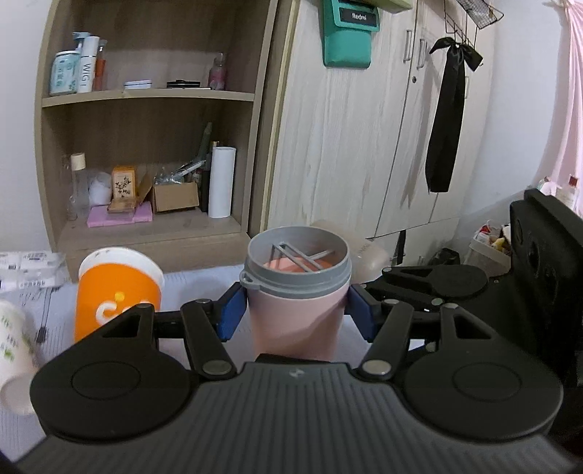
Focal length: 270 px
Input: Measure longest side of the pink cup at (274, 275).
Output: ~73 mm
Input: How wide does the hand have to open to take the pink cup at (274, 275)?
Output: ~49 mm
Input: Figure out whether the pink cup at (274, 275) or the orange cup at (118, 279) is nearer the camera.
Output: The pink cup
